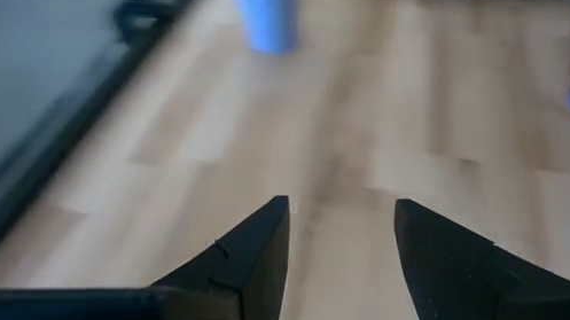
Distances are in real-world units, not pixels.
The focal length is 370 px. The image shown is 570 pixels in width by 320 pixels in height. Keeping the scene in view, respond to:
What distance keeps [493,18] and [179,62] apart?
373 mm

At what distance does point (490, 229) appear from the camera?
10.56 inches

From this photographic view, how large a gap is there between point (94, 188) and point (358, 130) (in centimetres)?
23.8

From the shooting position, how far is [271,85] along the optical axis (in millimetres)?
388

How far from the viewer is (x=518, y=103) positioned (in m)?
0.338

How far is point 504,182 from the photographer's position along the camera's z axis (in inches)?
11.41

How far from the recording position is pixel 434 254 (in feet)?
0.259

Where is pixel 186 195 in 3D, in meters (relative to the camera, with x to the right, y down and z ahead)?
(-0.082, 0.029, 0.318)

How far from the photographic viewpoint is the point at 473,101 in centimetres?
34.5

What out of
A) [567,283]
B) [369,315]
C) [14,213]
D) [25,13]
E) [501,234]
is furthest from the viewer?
[25,13]

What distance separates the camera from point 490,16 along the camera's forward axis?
1.389 ft

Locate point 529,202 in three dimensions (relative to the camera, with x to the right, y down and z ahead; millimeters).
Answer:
(190, 33, 277)

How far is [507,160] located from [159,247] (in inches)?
11.47

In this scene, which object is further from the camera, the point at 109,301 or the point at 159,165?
the point at 159,165

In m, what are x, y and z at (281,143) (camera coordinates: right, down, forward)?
(-0.003, -0.015, 0.339)

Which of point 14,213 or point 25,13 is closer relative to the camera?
point 14,213

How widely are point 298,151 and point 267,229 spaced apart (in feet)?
0.819

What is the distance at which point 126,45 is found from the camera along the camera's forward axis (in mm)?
434

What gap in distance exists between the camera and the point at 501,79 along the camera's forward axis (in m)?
0.359

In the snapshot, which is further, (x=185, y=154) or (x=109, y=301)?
(x=185, y=154)

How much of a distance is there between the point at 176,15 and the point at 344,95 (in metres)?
0.252

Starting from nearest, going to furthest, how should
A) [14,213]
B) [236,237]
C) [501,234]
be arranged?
1. [236,237]
2. [501,234]
3. [14,213]

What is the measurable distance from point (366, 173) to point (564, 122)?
19.2 centimetres
